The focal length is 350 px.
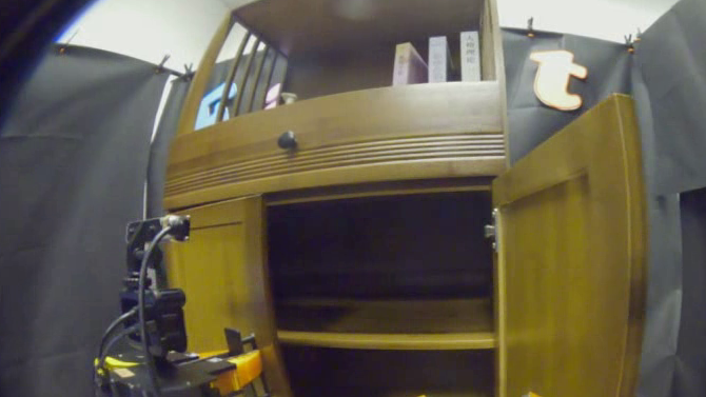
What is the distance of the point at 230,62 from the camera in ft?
3.700

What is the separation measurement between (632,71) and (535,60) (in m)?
0.401

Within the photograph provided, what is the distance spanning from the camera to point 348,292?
2.473 feet

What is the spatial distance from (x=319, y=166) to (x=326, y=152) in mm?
24

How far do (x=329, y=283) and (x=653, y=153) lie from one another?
1078 mm

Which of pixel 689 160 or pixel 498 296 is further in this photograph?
pixel 689 160

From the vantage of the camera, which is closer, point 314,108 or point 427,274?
point 314,108

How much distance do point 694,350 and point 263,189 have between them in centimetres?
108.6

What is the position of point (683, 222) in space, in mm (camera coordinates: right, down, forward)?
(882, 21, 597)

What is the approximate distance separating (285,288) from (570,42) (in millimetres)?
1364

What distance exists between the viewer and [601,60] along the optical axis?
0.940m

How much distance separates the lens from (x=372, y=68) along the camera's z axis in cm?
91.8

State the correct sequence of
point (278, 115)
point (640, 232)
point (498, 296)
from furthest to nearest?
point (278, 115) > point (498, 296) > point (640, 232)

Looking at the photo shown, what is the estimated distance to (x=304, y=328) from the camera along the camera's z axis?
0.495 meters

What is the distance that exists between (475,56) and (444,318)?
24.59 inches

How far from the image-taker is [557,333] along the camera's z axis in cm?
15.5

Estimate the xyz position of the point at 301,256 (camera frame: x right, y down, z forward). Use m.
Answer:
(-0.127, 0.150, 0.804)

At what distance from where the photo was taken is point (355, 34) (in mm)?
863

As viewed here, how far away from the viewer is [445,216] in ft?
2.351

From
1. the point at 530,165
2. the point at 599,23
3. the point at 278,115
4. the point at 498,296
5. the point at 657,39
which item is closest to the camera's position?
the point at 530,165

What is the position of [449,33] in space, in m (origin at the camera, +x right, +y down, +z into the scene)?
(0.202, -0.516, 0.792)

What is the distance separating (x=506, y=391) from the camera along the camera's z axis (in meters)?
0.301

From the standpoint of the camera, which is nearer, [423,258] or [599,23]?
[423,258]
